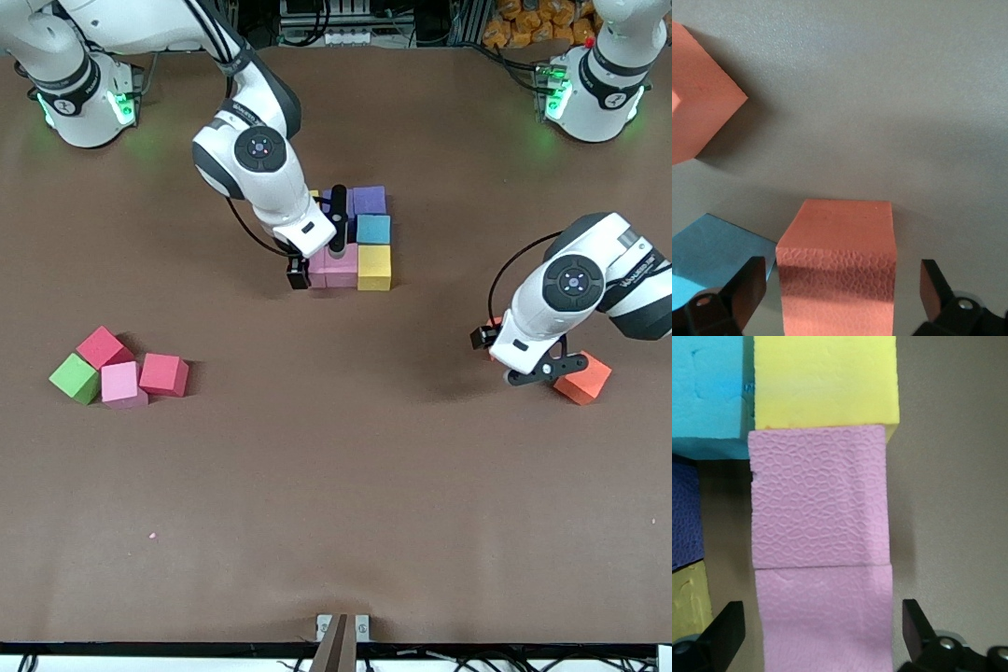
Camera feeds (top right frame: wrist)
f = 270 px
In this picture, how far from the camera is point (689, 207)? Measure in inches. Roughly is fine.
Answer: 8 in
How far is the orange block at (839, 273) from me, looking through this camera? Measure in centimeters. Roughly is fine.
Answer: 13 cm
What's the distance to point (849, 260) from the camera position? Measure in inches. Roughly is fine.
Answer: 5 in
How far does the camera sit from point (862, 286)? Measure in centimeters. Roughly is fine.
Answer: 13 cm
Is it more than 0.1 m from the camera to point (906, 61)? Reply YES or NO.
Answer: YES
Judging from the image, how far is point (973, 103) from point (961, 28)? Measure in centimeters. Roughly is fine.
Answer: 4 cm
